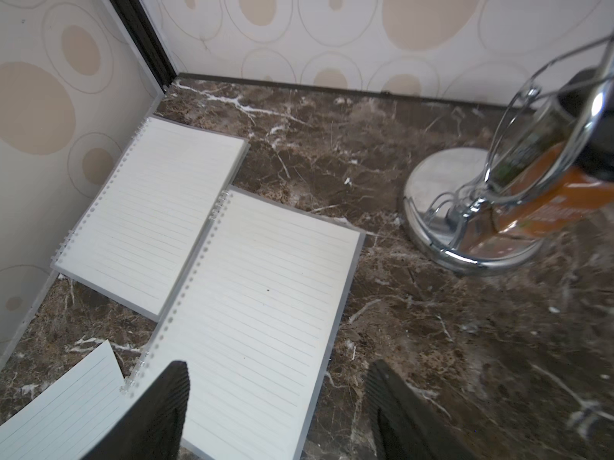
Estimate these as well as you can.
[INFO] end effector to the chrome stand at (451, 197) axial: 20.9 centimeters
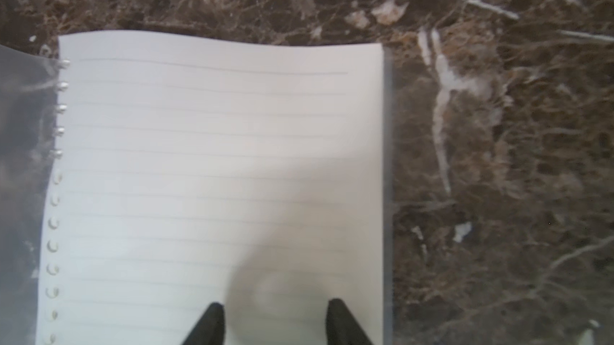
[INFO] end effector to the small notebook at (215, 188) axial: 2.9 centimeters
